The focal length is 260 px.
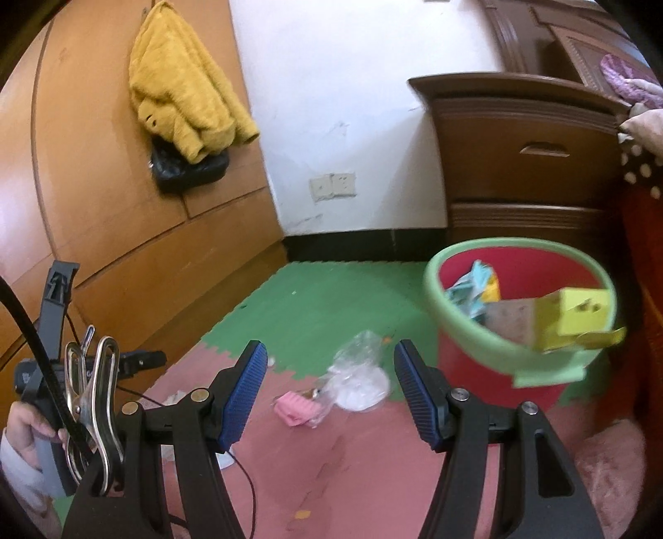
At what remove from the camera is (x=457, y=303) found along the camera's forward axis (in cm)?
28.7

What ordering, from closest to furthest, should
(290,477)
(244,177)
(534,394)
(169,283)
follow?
(534,394)
(290,477)
(169,283)
(244,177)

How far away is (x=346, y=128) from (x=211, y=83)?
0.462m

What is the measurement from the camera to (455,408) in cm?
6.8

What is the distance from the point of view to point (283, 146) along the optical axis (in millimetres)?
870

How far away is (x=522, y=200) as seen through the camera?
342 mm

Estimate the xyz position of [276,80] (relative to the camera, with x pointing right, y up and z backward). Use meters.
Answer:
(-0.211, 0.744, -0.732)

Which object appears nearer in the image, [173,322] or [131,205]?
[131,205]

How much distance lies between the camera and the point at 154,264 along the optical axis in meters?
0.553

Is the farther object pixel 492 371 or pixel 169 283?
pixel 169 283

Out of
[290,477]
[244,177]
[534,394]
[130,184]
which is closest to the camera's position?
[534,394]

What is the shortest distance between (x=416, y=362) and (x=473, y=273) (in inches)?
10.97

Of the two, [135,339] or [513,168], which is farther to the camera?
[135,339]

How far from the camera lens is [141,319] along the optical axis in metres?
0.516

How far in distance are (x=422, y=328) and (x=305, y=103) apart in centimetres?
82.1

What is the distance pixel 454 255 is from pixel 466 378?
166mm

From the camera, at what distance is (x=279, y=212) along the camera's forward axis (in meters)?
1.027

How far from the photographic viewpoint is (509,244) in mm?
320

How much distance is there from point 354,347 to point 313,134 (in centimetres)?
72.3

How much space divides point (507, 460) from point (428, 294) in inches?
8.27

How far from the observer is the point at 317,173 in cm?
87.7

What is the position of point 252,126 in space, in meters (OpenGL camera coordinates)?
(-0.222, 0.422, -0.595)

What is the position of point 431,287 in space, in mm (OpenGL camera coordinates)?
(103, -10, -253)
